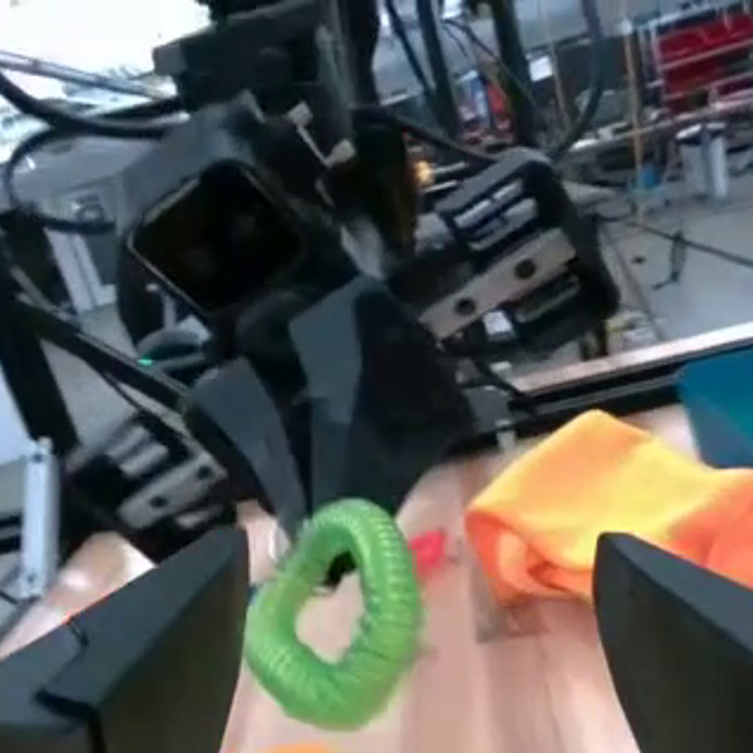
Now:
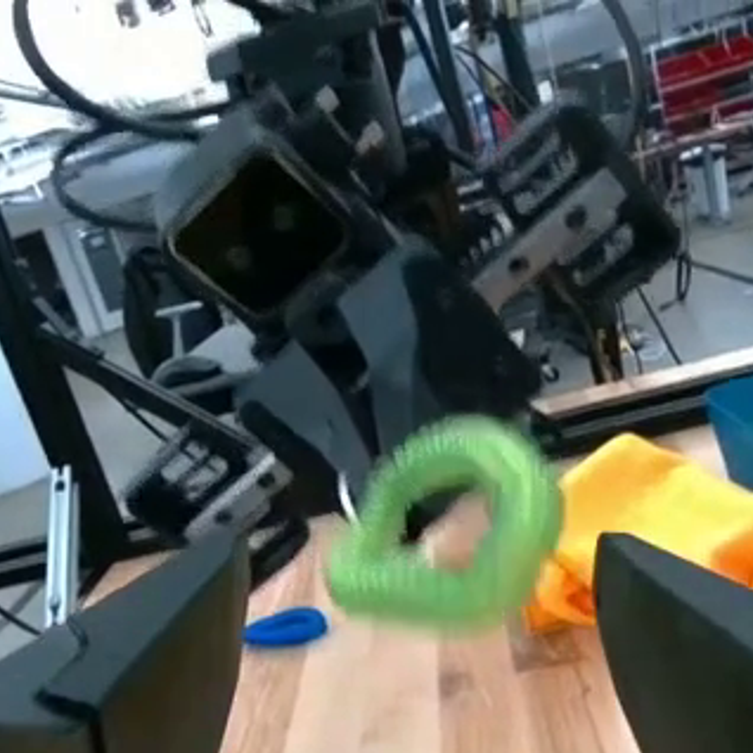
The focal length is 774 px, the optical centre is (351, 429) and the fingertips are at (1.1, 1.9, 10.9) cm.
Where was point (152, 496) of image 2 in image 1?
[95, 474]
